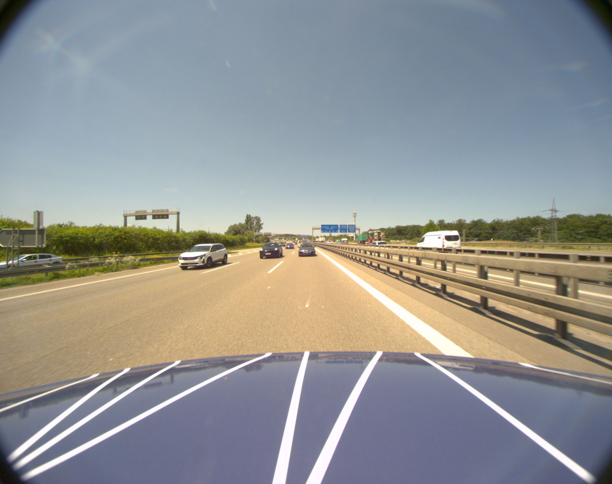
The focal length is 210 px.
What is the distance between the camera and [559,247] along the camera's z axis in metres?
26.6

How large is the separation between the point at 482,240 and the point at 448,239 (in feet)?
8.02

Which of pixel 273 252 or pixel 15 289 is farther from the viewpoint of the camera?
pixel 273 252

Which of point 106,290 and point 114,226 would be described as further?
point 114,226

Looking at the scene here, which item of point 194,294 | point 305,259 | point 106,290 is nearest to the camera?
point 194,294

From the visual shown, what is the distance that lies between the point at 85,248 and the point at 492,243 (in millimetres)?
58072

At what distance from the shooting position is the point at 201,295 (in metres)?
7.21

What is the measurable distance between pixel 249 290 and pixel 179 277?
5.95 meters

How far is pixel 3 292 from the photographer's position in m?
8.66

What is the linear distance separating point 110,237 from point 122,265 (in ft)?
70.7

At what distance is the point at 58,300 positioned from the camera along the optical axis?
7.04m

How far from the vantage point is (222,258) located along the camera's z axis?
16.3 metres

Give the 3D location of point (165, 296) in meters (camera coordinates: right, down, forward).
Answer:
(-4.66, 1.73, 7.08)

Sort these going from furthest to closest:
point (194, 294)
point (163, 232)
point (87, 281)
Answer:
point (163, 232) > point (87, 281) > point (194, 294)

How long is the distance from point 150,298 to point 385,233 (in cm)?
4780

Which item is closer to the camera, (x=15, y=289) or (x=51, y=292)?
(x=51, y=292)

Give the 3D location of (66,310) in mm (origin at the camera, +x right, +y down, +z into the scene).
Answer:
(-6591, 1805, 5889)

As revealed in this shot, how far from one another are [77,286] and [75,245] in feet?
81.4

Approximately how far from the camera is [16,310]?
600cm

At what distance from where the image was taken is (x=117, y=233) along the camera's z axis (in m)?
31.3

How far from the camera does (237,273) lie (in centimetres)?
1215

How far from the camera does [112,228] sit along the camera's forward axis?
32.3 m

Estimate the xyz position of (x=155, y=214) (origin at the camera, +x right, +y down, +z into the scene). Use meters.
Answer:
(-39.50, -7.76, 55.91)
